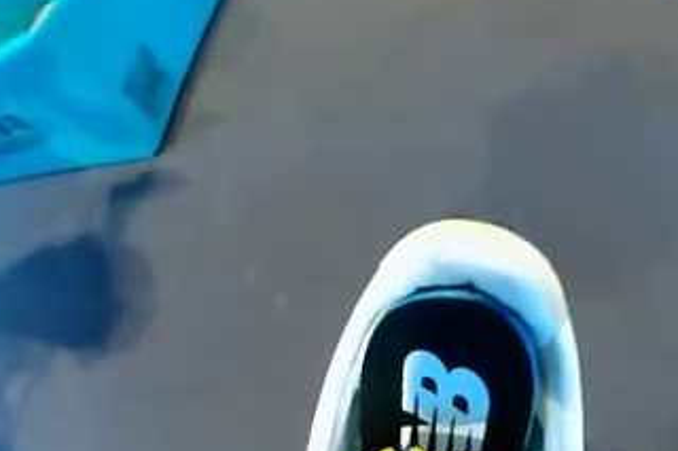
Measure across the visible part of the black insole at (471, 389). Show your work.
Actual span ~ 5.5 cm
Edge pixels: (363, 362), (533, 406)
Apparent span = sqrt((533 - 363)**2 + (406 - 362)**2) = 176 px
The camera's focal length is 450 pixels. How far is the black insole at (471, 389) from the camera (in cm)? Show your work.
Depth = focal length * actual span / apparent span = 450 * 5.5 / 176 = 14.1 cm
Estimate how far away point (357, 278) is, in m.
0.238
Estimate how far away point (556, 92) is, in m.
0.253
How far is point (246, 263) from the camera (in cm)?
24.7
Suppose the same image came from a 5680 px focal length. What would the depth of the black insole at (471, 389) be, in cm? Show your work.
Depth = focal length * actual span / apparent span = 5680 * 5.5 / 176 = 177.5 cm
